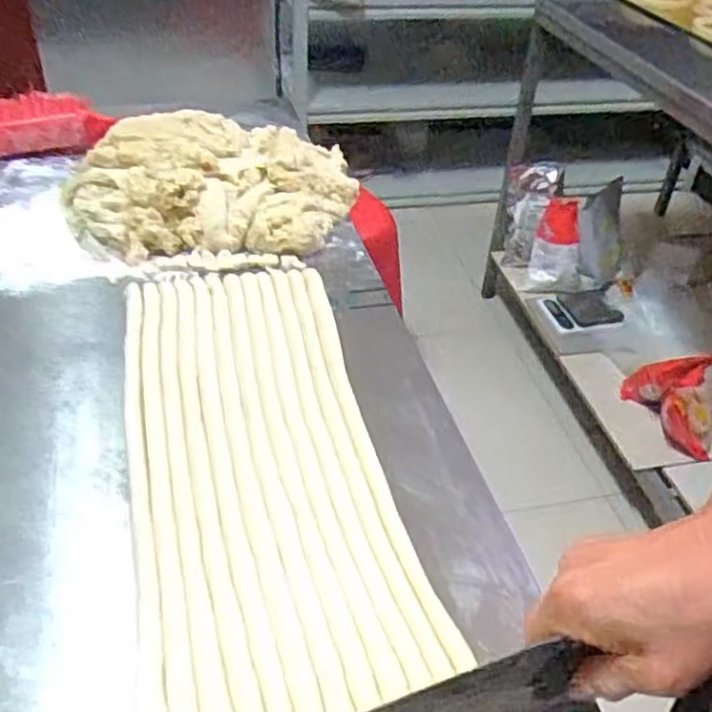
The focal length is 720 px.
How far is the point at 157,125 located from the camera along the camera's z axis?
804mm

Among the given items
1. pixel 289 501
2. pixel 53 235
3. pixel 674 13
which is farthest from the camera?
pixel 674 13

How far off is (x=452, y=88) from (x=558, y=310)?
1.10 metres

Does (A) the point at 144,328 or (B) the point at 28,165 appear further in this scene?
(B) the point at 28,165

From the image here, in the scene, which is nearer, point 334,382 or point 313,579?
point 313,579

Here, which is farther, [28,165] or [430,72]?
[430,72]

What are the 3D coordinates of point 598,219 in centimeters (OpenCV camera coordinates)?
(60.9, -34.3, 179.6)

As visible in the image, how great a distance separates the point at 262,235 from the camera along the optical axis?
74.9 centimetres

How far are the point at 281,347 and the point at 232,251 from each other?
0.18m

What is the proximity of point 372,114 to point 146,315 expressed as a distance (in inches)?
77.26

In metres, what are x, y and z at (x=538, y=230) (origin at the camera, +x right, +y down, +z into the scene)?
(0.476, -0.327, 1.867)

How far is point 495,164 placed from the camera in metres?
2.63

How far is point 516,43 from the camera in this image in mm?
2409

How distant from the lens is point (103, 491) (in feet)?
1.68

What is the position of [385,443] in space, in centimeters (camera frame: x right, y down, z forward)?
(2.3, 6.8, 55.8)

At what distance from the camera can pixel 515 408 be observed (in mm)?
2004

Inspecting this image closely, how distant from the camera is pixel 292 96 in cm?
254.2

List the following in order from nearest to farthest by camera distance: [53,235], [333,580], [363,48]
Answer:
[333,580] → [53,235] → [363,48]

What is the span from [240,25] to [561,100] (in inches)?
45.93

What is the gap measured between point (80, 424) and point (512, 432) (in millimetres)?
1499

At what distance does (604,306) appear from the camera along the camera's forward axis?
1791 mm

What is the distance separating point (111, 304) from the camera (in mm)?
686

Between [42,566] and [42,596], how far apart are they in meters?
0.02
